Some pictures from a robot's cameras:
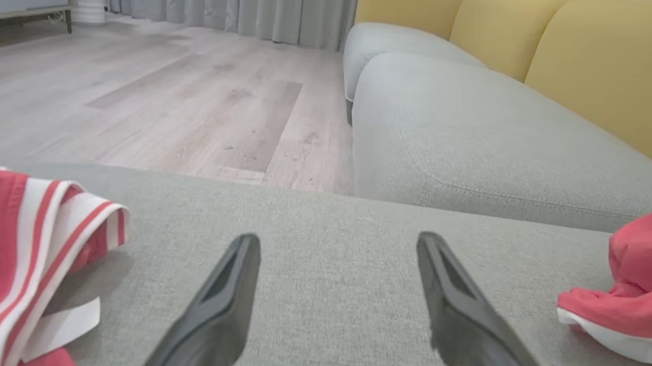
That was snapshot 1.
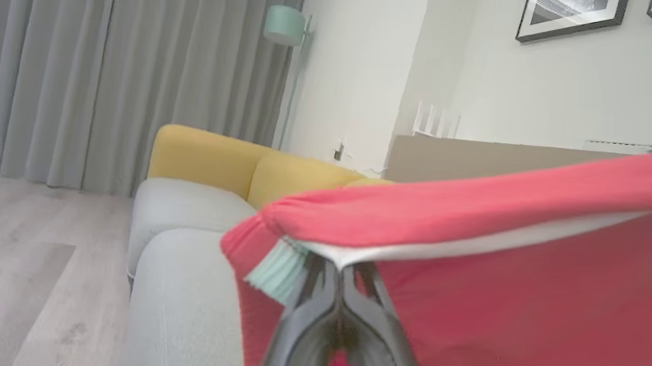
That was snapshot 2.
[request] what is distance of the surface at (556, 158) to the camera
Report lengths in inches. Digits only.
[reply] 43.0
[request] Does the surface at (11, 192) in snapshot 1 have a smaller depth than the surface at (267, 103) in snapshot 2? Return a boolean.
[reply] true
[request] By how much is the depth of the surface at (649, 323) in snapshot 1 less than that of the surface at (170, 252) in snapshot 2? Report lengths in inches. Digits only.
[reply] 35.8
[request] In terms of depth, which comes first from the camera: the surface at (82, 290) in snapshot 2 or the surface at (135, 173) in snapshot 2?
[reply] surface at (82, 290) in snapshot 2
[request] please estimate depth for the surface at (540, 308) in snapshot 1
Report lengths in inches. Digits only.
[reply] 9.9
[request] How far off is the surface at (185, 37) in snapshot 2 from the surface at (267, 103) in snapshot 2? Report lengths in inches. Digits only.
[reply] 32.2
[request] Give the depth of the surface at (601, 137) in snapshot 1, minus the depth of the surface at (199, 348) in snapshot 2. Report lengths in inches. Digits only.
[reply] 6.8
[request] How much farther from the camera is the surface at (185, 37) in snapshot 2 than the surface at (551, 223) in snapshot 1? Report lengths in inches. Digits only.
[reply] 107.2
